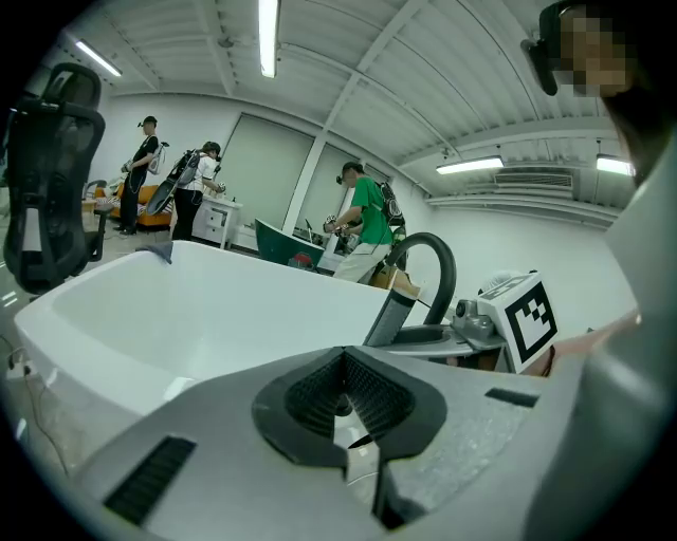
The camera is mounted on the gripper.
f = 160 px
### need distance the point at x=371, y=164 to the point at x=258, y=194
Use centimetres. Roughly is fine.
246cm

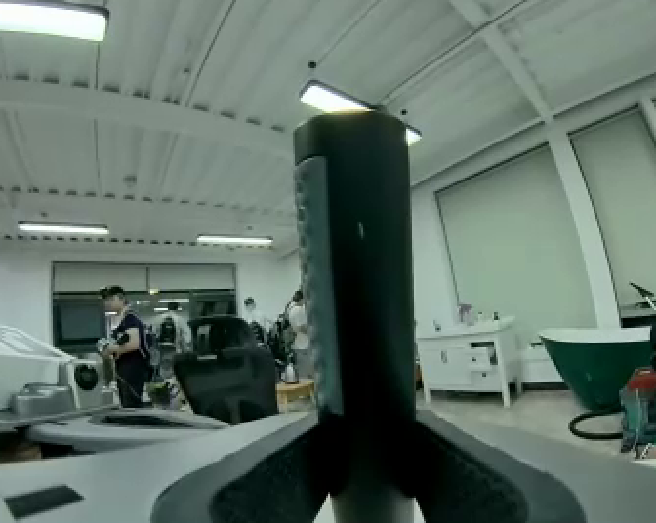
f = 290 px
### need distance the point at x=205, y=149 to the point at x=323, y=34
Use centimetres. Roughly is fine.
172cm

